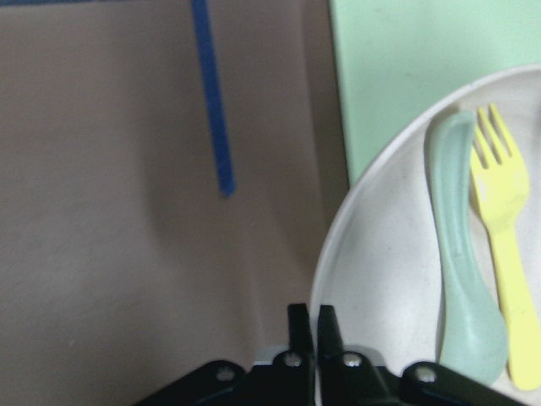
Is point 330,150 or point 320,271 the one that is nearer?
point 320,271

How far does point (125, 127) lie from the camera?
221 mm

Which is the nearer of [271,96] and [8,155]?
[8,155]

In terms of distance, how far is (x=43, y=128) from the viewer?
0.210m

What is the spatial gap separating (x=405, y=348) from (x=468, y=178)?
0.090 m

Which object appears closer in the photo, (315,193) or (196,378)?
(196,378)

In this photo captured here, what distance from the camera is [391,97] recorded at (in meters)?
0.275

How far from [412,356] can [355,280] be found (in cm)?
5.6

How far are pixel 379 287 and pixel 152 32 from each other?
185 mm

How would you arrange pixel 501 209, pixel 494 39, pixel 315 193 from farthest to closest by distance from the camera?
pixel 494 39 → pixel 315 193 → pixel 501 209

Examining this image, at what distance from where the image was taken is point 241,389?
0.098 m

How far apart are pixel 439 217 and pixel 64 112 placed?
20.1cm

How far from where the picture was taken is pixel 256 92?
0.245 metres

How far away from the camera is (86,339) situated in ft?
0.738

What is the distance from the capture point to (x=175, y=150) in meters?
0.231

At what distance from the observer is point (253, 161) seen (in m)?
0.247

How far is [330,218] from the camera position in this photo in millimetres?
268

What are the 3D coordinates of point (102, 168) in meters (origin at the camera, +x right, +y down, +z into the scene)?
(-0.097, -0.019, 0.220)

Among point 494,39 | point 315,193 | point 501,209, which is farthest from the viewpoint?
point 494,39

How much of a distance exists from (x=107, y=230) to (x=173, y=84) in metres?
0.092

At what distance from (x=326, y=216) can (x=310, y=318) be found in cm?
12.7

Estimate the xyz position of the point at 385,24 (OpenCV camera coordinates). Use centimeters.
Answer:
(7.4, -12.1, 26.9)

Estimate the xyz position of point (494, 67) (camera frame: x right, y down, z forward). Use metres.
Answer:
(0.165, -0.103, 0.299)
